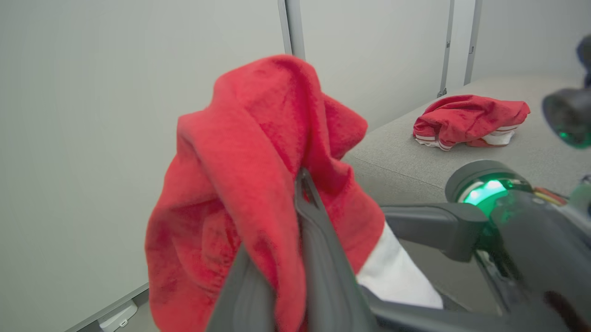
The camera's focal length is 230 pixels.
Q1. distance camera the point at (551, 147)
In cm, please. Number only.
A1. 40.6

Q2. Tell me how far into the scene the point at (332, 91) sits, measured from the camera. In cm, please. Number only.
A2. 87.7

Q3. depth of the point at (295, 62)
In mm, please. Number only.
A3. 98

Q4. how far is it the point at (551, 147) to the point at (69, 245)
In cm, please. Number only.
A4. 104.6

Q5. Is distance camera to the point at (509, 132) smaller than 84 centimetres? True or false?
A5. True

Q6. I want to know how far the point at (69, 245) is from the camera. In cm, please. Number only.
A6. 50.6

